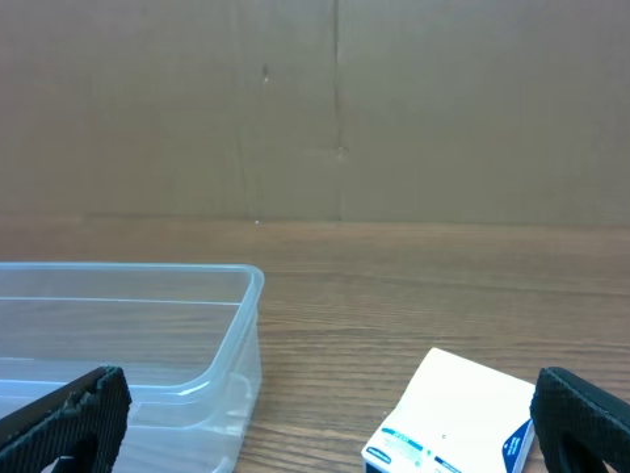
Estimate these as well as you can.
**Question:** For alignment with the container @ x=17, y=323, is a rightward move of the end effector required?
**Answer:** No.

**Question:** Estimate how much forward motion is left before the fingertips come level with the container @ x=17, y=323. Report lengths in centimeters. Just the number.
**Answer:** 24.3

